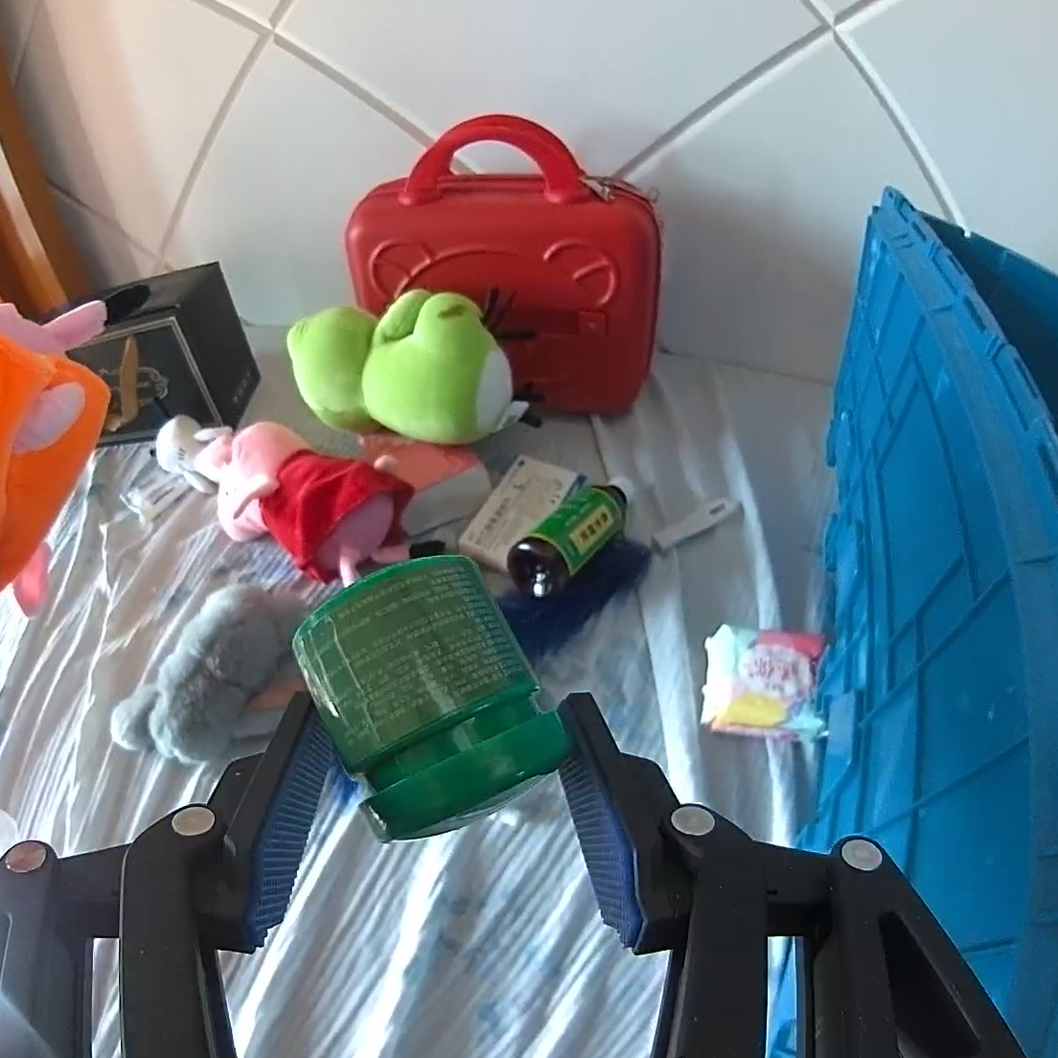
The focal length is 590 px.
Which object lies further away from the lens, the green jar or the grey furry toy?
grey furry toy
What's the grasp width for the green jar? Answer in centimeters.
3.6
distance from camera to the red case? Answer in centimeters.
44.4
